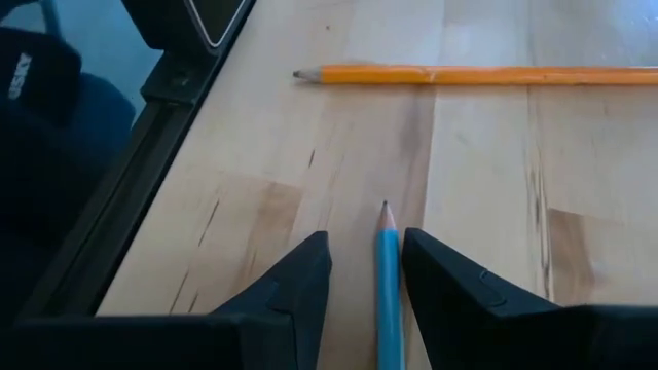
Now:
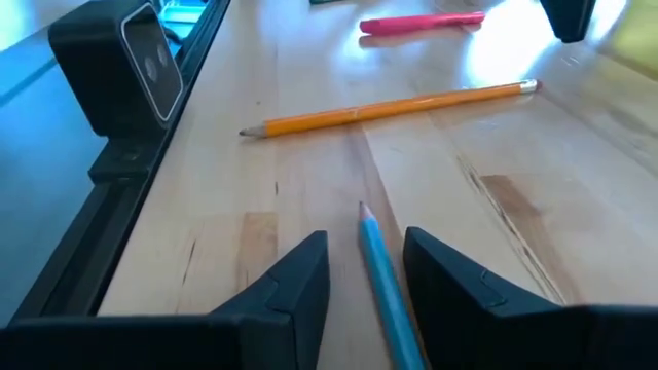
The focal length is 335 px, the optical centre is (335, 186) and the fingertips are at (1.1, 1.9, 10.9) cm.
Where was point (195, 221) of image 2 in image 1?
[224, 178]
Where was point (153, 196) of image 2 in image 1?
[192, 137]
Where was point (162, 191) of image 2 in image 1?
[202, 131]
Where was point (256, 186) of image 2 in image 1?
[292, 149]
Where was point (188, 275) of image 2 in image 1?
[204, 239]
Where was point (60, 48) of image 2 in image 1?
out of view
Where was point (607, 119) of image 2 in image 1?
out of view
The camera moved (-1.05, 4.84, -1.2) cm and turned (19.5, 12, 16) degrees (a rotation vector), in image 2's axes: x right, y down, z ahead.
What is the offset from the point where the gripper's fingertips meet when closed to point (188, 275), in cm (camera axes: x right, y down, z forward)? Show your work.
Match in image 1: (204, 239)
Lens distortion: small
With the camera's turn undone = (204, 239) rotated by (-19.5, -12, -16) degrees = (131, 440)
Shift in y = 440 - 275 = 165 px
Pixels from centre = 440 - 186 = 254 px
Depth = (focal length · move down - pixels from centre · move ahead) / shift = (335 · 4.84 - 254 · (-1.2)) / 165 = (1621.4 - (-304.8)) / 165 = 1926.2 / 165 = 11.7 cm
Right of the camera = (x - centre x) · depth / focal length = (188 - 335) · 11.7 / 335 = -5.1 cm
Down from the camera = (y - centre y) · depth / focal length = (275 - 186) · 11.7 / 335 = 3.1 cm
Offset = (right, down, depth) - fingertips = (-5.1, 3.1, 11.7) - (1.1, 1.9, 10.9) = (-6.2, 1.2, 0.8) cm
Between the fingers? no
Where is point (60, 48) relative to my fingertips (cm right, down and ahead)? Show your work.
Match in image 1: out of view, so can't triangulate
Depth ≈ 12.9 cm
Right of the camera ≈ -10.8 cm
Down from the camera ≈ -5.4 cm
Offset = (right, down, depth) - fingertips = (-10.8, -5.4, 12.9) - (1.1, 1.9, 10.9) = (-11.9, -7.3, 2.0) cm
Between the fingers? no
